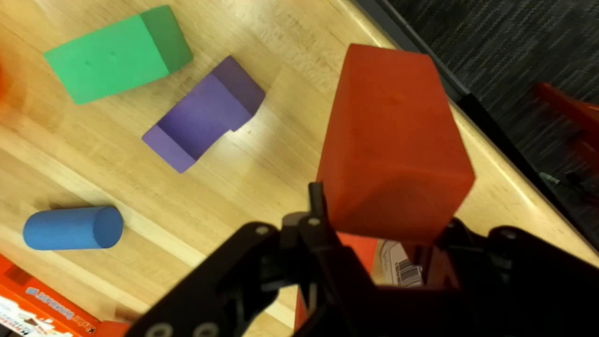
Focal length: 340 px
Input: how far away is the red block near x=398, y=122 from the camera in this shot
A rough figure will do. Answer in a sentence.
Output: The red block near x=398, y=122 lies at roughly 11cm from the camera.
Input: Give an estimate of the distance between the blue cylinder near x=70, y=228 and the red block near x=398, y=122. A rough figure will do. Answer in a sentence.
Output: Between the blue cylinder and the red block near x=398, y=122, the distance is 30cm.
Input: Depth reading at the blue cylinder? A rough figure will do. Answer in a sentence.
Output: Looking through the camera, the blue cylinder is about 29cm away.
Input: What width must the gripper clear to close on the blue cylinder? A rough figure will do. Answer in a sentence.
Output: A gripper closing on the blue cylinder needs an opening of about 4cm.
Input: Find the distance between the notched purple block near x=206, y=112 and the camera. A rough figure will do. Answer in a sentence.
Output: Measured from the camera, the notched purple block near x=206, y=112 is 22cm away.
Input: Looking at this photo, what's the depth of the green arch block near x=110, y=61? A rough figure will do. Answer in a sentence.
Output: The green arch block near x=110, y=61 lies at roughly 21cm from the camera.
